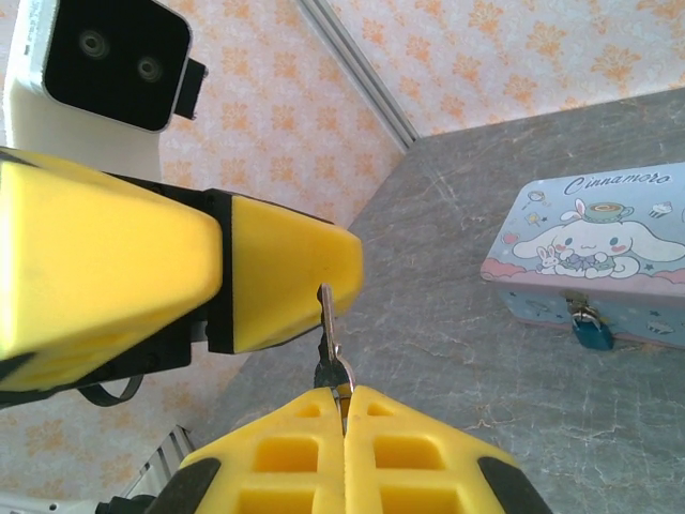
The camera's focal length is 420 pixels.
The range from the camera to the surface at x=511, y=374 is 38.7 centimeters.
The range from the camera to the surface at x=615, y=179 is 36.0 centimeters.
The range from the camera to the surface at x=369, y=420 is 7.6 centimeters.
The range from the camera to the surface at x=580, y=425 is 32.1 centimeters.
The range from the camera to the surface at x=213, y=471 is 6.1 centimeters.
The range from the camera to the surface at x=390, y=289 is 59.2 centimeters.
